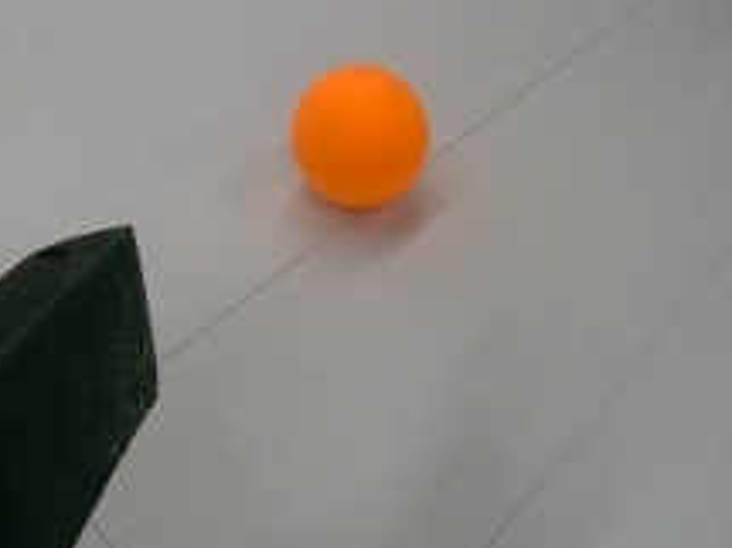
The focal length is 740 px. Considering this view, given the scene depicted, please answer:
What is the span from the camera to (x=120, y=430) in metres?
0.09

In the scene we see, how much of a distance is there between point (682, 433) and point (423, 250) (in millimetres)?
88

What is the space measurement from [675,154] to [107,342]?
0.22 meters

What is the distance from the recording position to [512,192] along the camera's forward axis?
0.24 meters

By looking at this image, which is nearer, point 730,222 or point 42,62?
point 730,222

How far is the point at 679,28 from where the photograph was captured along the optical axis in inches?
11.86

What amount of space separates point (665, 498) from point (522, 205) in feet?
0.33

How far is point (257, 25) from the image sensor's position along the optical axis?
0.29 meters

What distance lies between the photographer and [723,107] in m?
0.27

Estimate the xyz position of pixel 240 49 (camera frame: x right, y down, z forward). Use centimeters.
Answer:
(-4.6, -8.3, 28.4)

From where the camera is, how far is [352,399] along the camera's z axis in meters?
0.18

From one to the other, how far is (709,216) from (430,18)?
0.450 feet

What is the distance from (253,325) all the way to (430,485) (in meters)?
0.07

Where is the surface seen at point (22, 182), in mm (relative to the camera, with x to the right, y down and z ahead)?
(-104, -28, 236)

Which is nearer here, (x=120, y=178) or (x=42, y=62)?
(x=120, y=178)

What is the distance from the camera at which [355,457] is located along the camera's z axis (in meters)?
0.17

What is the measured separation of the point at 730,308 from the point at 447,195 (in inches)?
3.58

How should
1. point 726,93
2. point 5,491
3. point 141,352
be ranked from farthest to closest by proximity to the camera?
1. point 726,93
2. point 141,352
3. point 5,491

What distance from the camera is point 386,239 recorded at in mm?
222

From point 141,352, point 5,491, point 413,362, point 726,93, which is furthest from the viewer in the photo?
point 726,93

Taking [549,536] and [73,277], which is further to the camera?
[549,536]

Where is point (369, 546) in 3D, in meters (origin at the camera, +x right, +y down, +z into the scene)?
(0.001, 0.061, 0.161)

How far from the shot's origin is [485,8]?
30.7 centimetres
